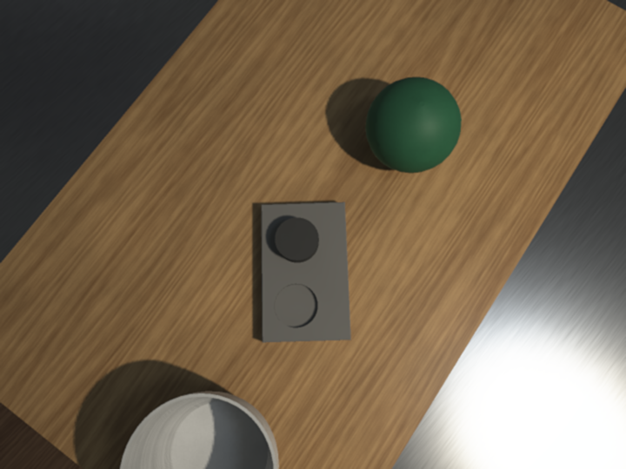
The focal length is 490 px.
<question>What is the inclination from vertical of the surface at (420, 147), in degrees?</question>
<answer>about 40 deg</answer>
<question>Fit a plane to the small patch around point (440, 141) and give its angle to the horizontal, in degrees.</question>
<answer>about 49 deg</answer>
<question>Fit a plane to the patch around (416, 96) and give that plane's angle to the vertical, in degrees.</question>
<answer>about 79 deg</answer>
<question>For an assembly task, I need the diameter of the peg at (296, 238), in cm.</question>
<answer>about 3.1 centimetres</answer>
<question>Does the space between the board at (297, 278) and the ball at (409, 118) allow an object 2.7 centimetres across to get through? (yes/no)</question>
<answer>yes</answer>
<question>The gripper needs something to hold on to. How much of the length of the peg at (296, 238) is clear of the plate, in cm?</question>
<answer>about 1.1 centimetres</answer>
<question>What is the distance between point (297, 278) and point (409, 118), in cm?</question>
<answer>about 13.3 centimetres</answer>
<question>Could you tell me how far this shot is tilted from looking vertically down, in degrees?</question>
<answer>about 12 deg</answer>
